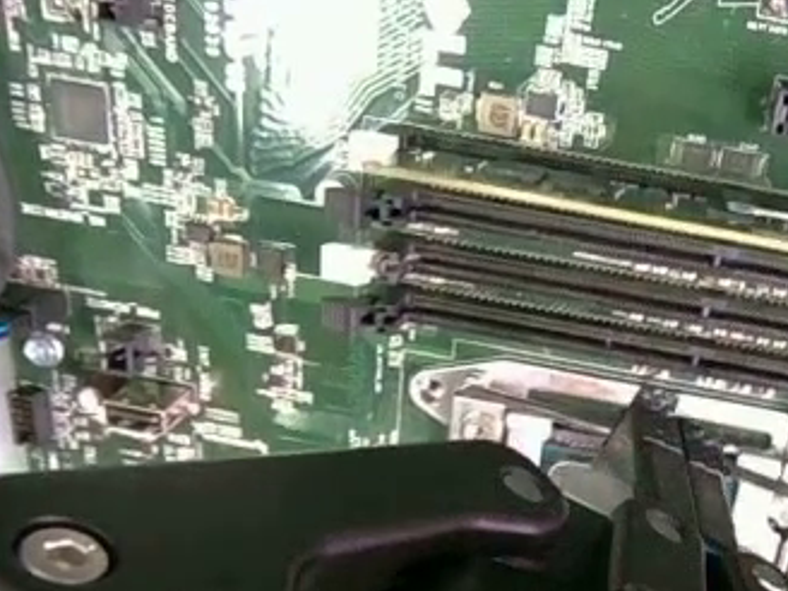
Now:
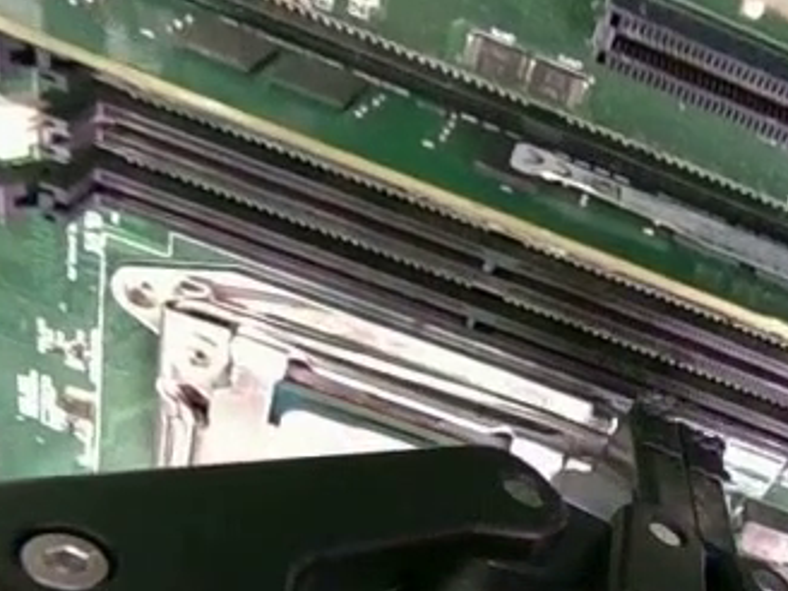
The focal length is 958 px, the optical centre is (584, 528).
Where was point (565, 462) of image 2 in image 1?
[784, 468]
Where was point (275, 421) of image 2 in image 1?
hidden
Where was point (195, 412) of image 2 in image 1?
hidden
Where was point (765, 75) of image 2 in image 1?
out of view
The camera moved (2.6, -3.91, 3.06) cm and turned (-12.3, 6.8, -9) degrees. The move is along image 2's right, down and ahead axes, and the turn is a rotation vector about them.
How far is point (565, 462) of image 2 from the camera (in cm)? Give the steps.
Same point in image 1: (784, 468)
Lens distortion: small
Without the rotation = (784, 468) rotated by (12.3, -6.8, 9) degrees = (696, 283)
Parallax in y = 283 - 462 = -179 px
Pixels from centre = 283 - 528 = -245 px
Depth = (focal length × move down - pixels from centre × move ahead) / parallax = (958 × (-3.91) - (-245) × 3.06) / (-179) = (-3745.78 - (-749.7)) / (-179) = -2996.08 / (-179) = 16.7 cm
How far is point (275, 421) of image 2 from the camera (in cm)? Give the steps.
Same point in image 1: hidden, so can't triangulate
Estimated depth ≈ 16.5 cm
